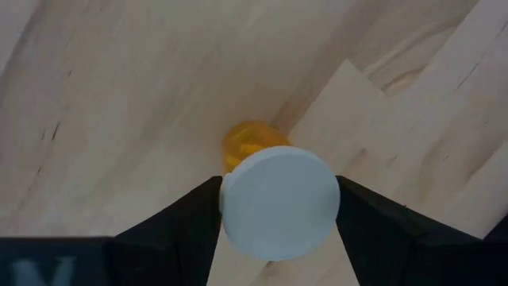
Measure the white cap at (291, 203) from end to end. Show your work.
True size ≈ 4.3 cm
Edges: (221, 203), (339, 203)
Apparent size = 339 − 221 = 118 px
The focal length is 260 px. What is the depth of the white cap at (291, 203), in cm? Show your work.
Distance = focal length × true size ÷ apparent size = 260 × 4.3 ÷ 118 = 9.5 cm
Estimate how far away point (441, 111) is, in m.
0.170
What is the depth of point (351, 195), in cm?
8.7
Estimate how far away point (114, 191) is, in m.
0.148
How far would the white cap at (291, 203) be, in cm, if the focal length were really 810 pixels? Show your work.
Distance = focal length × true size ÷ apparent size = 810 × 4.3 ÷ 118 = 29.5 cm
